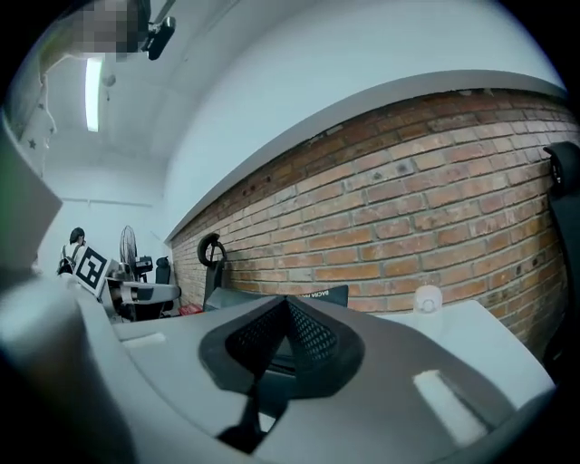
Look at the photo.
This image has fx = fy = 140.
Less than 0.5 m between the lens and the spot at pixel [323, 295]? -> Yes.
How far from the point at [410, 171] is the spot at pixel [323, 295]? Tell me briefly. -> ~0.440 m
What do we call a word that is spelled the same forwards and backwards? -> It is called a palindrome.
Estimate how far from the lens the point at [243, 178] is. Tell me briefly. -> The camera is 0.760 m from the point at [243, 178].
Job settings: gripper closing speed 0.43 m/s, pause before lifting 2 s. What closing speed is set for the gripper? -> 0.43 m/s
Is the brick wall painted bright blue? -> No, its bricks are orange-brown.
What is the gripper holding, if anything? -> The gripper doesn't appear to be holding anything.
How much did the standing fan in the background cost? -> I can't tell that from the photo.
